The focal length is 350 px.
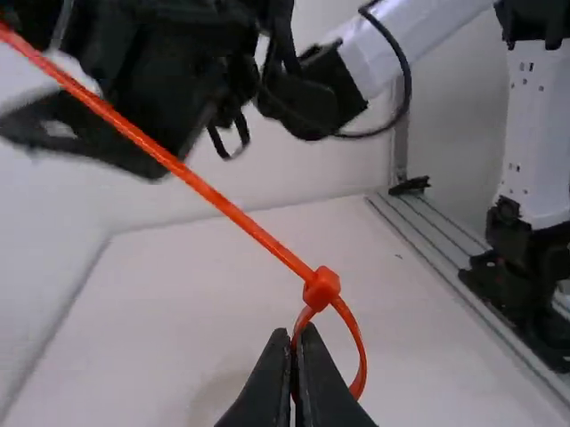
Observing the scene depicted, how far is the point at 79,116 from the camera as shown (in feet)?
0.555

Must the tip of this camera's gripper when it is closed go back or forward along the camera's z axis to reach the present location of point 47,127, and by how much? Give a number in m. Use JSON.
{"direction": "forward", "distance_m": 0.046}

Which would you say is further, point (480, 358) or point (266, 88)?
point (480, 358)

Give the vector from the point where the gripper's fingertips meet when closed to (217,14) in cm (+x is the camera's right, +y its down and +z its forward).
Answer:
(-3.3, -12.2, 5.5)

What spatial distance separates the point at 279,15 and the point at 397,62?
0.334ft

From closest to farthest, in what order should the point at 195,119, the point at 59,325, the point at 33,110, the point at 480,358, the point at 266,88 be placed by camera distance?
1. the point at 33,110
2. the point at 195,119
3. the point at 266,88
4. the point at 480,358
5. the point at 59,325

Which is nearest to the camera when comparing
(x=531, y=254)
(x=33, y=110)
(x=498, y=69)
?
(x=33, y=110)

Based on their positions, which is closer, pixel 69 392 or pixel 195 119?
pixel 195 119

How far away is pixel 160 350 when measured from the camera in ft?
1.741

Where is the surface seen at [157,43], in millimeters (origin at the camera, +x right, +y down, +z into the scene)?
(-69, -88, 174)

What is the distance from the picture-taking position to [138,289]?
68.3cm

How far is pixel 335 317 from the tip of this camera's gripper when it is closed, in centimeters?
48.5

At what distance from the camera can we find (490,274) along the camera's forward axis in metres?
0.539

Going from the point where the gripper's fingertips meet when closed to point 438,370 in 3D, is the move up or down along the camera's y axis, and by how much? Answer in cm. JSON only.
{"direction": "down", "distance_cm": 16.6}

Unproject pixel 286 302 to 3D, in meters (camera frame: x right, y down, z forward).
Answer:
(-0.011, 0.149, 0.604)

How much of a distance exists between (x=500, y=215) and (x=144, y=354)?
535 millimetres

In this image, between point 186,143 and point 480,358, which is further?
point 480,358

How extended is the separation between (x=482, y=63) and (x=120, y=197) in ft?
3.134

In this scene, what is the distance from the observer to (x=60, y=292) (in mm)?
652

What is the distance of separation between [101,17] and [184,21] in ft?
0.209

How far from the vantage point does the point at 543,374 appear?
0.408m

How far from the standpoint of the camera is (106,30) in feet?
0.567

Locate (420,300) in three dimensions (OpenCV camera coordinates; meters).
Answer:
(0.212, 0.138, 0.573)

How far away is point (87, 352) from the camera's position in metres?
0.543

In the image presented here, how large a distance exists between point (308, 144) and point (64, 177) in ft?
1.849

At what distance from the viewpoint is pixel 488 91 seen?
0.871 metres

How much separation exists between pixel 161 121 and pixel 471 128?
92.5 cm
